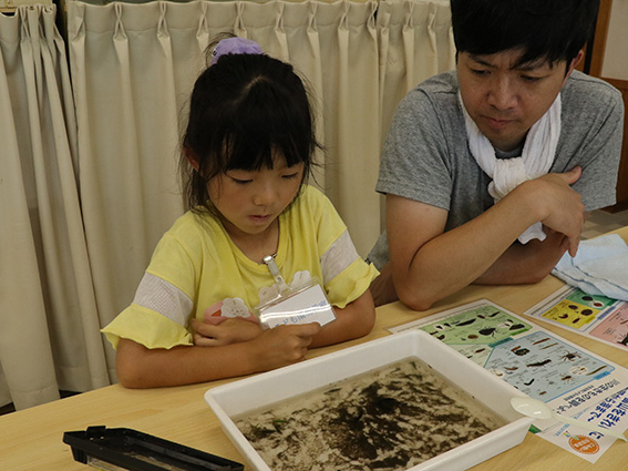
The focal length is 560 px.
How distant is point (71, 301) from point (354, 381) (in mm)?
1575

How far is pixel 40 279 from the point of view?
1.98 metres

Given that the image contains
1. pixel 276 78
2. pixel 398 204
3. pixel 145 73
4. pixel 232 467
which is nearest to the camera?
pixel 232 467

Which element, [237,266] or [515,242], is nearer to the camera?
[237,266]

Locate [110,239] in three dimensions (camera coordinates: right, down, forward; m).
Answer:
(-0.75, 0.02, 2.05)

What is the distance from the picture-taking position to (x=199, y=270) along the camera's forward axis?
1.01 metres

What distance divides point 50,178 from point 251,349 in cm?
136

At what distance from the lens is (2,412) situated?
207cm

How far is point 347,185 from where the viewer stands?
247cm

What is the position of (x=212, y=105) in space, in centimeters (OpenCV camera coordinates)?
(-17, -21, 91)

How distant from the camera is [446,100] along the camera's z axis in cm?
123

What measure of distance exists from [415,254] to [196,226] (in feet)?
1.50

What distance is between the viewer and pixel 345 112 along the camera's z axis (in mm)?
2331

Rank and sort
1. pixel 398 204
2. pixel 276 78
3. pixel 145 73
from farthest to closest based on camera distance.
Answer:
pixel 145 73
pixel 398 204
pixel 276 78

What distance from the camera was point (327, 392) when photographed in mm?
802

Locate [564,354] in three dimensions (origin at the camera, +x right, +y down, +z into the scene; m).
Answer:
(0.43, 0.21, 0.96)

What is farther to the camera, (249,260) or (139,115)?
(139,115)

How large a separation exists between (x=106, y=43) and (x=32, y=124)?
360 mm

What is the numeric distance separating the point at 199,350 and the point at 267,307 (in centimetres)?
15

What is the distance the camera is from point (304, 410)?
2.50 feet

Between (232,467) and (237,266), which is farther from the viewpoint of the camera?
(237,266)

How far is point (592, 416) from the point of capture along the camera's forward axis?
0.80m

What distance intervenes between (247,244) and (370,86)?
1530 mm
